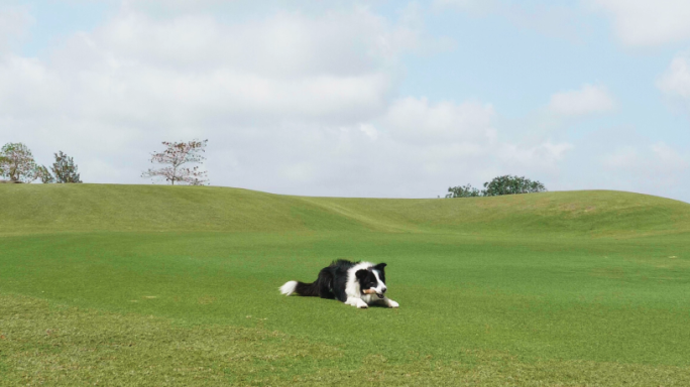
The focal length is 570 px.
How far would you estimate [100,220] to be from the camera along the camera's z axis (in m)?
38.2

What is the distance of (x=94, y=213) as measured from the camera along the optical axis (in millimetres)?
39875

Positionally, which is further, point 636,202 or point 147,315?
point 636,202

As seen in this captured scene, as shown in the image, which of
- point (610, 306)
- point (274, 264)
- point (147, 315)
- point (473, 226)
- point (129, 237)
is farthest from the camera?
point (473, 226)

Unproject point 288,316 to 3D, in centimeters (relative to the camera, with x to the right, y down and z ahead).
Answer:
(-76, 165, 757)

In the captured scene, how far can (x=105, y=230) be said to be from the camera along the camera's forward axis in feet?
114

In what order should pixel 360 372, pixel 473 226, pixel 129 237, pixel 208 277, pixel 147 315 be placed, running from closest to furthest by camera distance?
pixel 360 372 < pixel 147 315 < pixel 208 277 < pixel 129 237 < pixel 473 226

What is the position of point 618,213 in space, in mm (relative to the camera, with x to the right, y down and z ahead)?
(24795, 1781, 51188)

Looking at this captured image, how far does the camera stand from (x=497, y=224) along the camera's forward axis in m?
52.6

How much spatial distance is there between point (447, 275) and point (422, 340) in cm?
714

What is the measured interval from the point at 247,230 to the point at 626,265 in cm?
2671

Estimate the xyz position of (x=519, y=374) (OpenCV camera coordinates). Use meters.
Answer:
(1.58, 1.64, 5.12)

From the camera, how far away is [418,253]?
20.1 meters

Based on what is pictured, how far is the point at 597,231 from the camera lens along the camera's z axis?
46625 mm

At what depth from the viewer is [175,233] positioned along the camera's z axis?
28.3 meters

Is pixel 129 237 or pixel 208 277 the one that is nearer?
pixel 208 277

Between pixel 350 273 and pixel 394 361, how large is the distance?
3.60m

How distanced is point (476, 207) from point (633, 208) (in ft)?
49.0

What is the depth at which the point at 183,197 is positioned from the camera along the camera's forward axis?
156 feet

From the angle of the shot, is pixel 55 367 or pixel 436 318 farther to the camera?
pixel 436 318

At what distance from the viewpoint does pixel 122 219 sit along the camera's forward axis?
38719mm

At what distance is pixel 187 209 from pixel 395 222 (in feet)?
69.7

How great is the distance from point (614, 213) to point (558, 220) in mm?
5121
